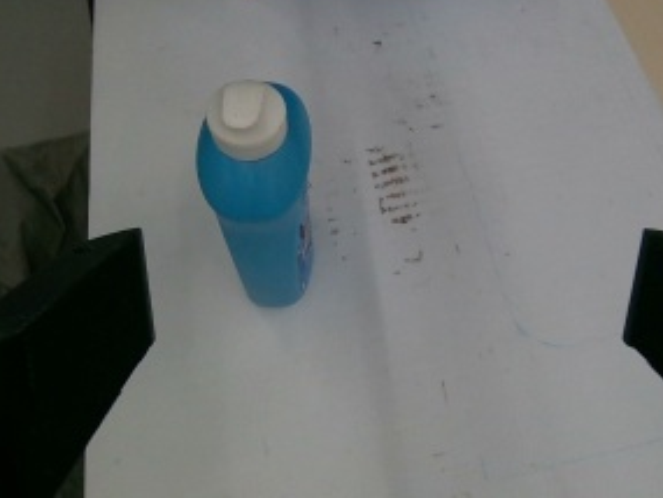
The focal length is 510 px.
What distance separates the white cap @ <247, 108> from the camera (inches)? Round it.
8in

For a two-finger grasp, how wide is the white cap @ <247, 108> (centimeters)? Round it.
3cm

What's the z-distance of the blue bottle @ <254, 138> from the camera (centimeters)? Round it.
20cm

